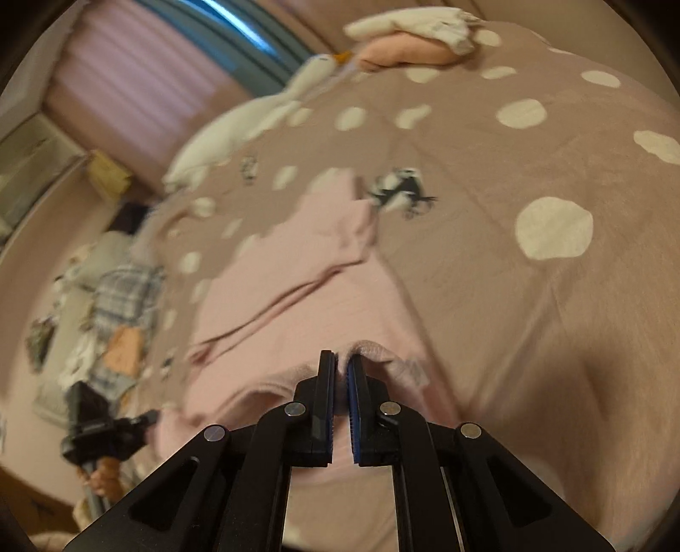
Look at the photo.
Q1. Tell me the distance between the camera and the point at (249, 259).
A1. 41.0 cm

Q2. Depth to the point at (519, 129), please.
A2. 19.6 cm

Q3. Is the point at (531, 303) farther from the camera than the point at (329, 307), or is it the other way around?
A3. The point at (329, 307)

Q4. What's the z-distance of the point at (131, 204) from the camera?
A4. 130.3 cm

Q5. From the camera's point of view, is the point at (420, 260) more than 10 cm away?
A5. Yep

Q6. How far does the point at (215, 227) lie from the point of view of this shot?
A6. 68.7 cm

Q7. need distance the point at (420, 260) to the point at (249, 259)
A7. 29.6 cm

